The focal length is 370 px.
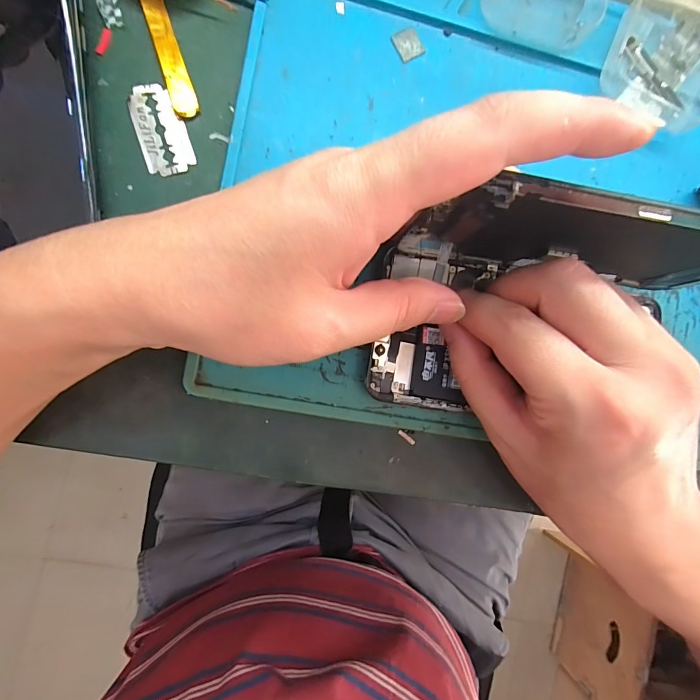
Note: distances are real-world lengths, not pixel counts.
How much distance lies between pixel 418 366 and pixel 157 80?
0.184m

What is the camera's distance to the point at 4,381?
0.112 metres

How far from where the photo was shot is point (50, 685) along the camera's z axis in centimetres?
83.5

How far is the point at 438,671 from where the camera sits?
0.898ft

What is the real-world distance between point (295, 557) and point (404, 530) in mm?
139

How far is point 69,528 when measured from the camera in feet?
2.866

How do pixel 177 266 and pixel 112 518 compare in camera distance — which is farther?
pixel 112 518

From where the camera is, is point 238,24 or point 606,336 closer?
point 606,336

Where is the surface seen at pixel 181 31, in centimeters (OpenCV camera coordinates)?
(-8.0, -15.2, 17.7)

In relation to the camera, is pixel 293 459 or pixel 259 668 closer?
pixel 293 459

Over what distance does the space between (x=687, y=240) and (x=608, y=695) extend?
3.764ft

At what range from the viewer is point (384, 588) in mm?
323

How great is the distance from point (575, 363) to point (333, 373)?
0.334 ft

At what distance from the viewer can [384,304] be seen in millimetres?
129

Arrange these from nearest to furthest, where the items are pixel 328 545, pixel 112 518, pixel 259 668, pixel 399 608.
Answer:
pixel 259 668 < pixel 399 608 < pixel 328 545 < pixel 112 518

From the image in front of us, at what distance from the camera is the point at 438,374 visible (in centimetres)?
18.3

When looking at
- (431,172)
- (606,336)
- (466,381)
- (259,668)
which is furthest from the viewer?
(259,668)

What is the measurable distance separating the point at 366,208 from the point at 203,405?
12.3 centimetres

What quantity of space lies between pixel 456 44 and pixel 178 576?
0.455 m

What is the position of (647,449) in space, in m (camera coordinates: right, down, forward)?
(0.095, 0.032, 0.119)

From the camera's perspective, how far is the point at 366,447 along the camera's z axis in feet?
0.610

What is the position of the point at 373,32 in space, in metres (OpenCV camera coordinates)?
(0.012, -0.160, 0.188)

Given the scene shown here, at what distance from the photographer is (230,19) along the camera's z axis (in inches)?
7.05
